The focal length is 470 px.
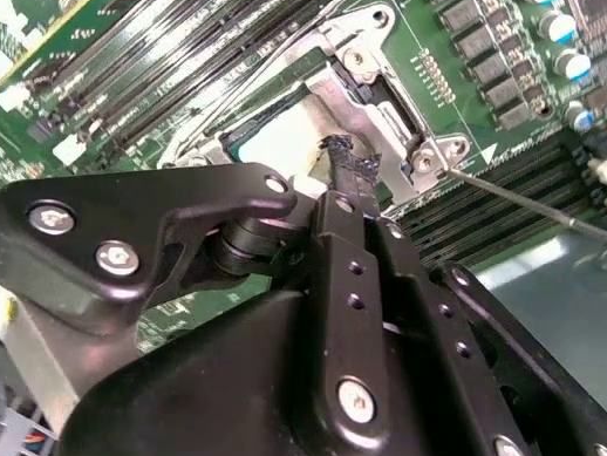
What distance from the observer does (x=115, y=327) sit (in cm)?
7.1

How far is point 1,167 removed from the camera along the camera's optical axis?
0.593 feet

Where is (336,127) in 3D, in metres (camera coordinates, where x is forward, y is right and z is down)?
(0.158, 0.011, -0.035)

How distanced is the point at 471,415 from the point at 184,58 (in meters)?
0.134

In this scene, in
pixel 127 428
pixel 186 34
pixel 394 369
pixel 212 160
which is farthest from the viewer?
pixel 212 160

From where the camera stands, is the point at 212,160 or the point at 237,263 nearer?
the point at 237,263

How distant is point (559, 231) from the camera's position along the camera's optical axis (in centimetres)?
19.4

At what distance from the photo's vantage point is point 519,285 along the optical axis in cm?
19.8

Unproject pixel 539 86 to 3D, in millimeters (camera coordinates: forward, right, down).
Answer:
(157, 81, -49)

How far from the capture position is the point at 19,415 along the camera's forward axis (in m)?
0.245

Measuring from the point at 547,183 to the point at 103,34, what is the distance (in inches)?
6.54

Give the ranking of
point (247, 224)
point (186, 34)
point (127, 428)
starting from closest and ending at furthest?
point (127, 428), point (247, 224), point (186, 34)

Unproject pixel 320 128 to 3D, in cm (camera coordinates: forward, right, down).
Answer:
(15.9, 0.6, -3.4)

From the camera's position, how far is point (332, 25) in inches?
5.70

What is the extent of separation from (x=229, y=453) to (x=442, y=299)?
57mm

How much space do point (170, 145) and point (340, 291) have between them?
0.374 ft

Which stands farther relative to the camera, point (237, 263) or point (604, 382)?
point (604, 382)

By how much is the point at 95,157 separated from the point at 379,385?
0.134 metres

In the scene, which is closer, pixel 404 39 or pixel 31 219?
pixel 31 219

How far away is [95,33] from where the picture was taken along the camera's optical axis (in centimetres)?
13.9

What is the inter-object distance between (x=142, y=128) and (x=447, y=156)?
113mm

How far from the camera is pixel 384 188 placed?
0.176 m

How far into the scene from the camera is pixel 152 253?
2.96 inches
